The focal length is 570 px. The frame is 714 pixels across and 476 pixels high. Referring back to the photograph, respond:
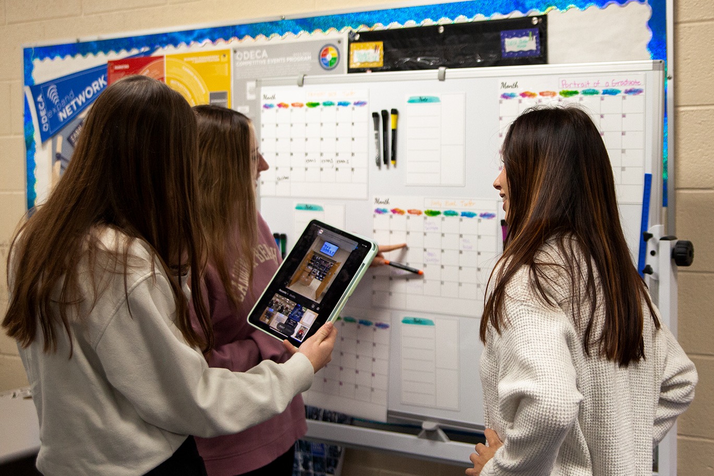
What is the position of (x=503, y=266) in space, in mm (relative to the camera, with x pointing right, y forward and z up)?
(234, 908, -46)

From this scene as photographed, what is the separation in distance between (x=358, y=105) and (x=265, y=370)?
0.84m

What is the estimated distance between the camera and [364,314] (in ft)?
5.12

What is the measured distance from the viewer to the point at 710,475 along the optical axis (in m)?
1.54

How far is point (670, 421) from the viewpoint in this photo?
1.02 m

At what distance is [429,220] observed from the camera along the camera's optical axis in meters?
1.51

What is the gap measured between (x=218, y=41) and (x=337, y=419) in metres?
1.29

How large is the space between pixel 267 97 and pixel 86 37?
0.90 m

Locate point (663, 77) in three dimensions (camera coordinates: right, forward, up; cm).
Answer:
(74, 136, 39)

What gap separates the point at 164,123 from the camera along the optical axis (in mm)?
874

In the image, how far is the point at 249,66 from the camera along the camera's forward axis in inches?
73.5

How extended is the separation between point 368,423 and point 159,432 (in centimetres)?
86

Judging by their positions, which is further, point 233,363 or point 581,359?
point 233,363

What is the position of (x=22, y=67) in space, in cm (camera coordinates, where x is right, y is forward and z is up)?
(-130, 220, 66)

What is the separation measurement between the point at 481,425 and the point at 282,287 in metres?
0.63

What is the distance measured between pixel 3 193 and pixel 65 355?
178 cm

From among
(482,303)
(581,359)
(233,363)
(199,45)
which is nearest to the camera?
(581,359)

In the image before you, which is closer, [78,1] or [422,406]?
[422,406]

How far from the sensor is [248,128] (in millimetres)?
1319

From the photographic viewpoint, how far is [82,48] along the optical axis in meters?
2.11

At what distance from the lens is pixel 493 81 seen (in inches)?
57.4

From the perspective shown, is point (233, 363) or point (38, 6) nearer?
point (233, 363)

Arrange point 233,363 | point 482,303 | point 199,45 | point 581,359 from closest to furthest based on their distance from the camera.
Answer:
point 581,359
point 233,363
point 482,303
point 199,45
